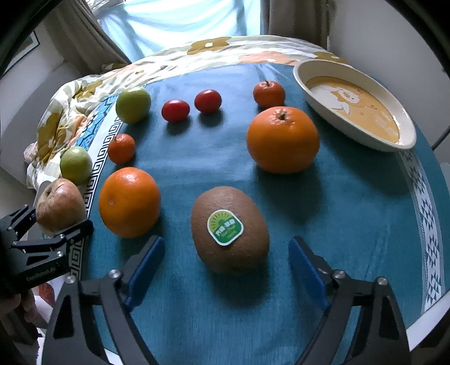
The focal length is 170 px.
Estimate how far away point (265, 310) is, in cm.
10.0
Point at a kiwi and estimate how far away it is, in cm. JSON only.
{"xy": [249, 250], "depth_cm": 9.4}
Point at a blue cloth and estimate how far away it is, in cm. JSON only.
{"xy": [350, 205], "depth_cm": 12.4}
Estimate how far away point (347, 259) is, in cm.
10.6
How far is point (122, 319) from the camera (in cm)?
4.2
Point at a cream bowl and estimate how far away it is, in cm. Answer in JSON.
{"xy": [305, 70], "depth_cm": 18.8}
